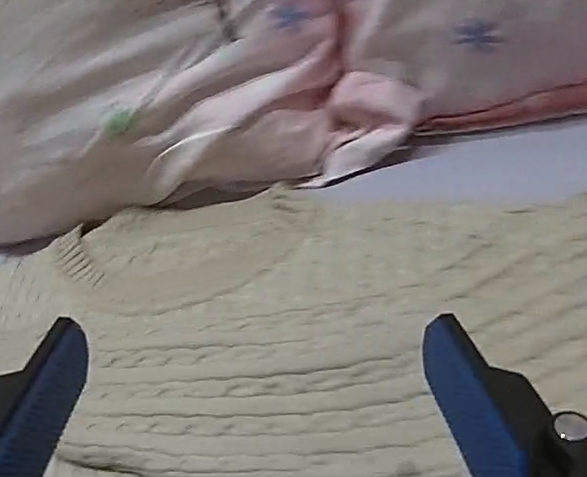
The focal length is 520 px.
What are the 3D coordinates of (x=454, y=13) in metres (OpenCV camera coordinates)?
(0.094, -0.127, 0.265)

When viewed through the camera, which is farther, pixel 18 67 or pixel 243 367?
pixel 18 67

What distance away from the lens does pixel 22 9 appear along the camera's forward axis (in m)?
0.294

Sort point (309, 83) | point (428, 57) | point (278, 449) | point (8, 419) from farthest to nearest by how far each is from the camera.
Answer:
point (309, 83) → point (428, 57) → point (278, 449) → point (8, 419)

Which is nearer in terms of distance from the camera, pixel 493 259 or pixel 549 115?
pixel 493 259

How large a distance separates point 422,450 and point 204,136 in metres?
0.231

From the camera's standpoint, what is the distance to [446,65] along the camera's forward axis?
0.952 feet

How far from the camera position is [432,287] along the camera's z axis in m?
0.244

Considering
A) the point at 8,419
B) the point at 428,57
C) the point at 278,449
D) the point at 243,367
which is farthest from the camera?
the point at 428,57

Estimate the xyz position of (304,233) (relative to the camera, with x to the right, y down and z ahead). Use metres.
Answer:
(0.006, -0.003, 0.306)

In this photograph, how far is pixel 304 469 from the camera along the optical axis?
7.99 inches

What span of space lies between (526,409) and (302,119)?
0.280 meters

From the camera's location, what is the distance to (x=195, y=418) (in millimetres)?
240

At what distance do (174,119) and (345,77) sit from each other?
11.8cm

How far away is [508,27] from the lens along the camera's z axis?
10.28 inches

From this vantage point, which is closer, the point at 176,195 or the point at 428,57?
the point at 428,57

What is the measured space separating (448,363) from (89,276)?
303 mm

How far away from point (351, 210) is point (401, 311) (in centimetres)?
8.2

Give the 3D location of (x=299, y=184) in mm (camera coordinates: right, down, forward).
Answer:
(4, -36, 341)

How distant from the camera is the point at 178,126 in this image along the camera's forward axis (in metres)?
0.332

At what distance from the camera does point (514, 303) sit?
21.8 cm

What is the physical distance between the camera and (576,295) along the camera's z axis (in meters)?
0.205

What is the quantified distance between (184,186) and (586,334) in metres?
0.274
